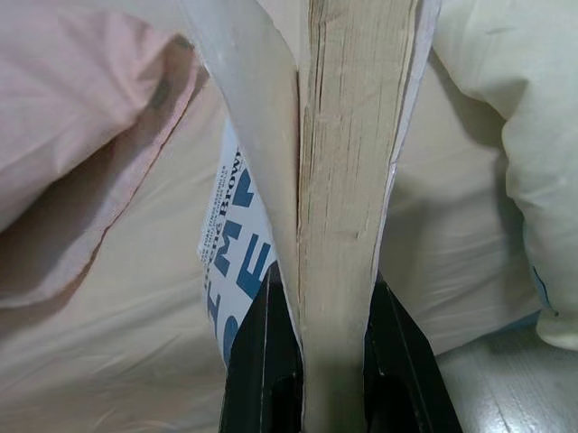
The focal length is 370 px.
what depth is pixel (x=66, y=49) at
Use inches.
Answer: Somewhere near 10.3 inches.
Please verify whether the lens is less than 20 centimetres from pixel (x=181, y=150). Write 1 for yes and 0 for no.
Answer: 0
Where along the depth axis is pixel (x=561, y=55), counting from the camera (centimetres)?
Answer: About 17.4 centimetres.
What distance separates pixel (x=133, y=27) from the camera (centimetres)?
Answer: Depth: 27.5 centimetres.
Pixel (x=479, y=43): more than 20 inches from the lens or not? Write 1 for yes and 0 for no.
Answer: 0
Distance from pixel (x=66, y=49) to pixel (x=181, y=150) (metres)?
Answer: ~0.106 metres
